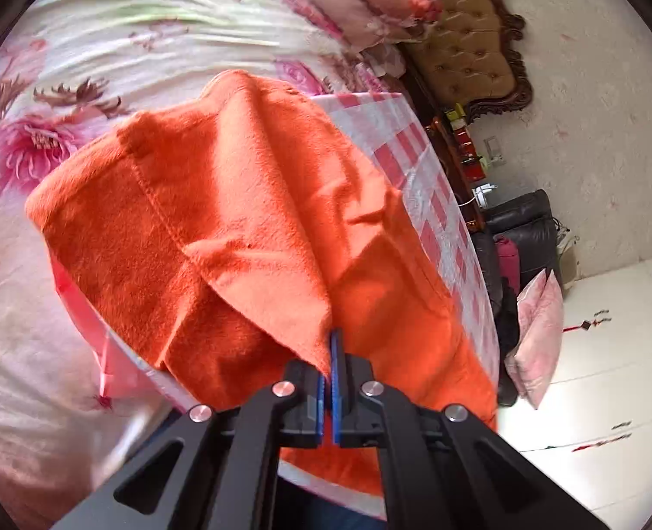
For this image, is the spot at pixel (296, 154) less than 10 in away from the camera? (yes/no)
Yes.

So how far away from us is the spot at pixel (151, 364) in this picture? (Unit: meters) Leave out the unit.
0.086

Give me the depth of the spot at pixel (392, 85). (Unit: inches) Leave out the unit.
36.0

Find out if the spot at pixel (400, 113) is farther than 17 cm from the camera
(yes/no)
Yes.

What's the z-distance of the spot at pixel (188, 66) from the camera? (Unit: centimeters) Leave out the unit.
23.5

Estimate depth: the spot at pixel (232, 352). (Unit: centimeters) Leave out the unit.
10.8

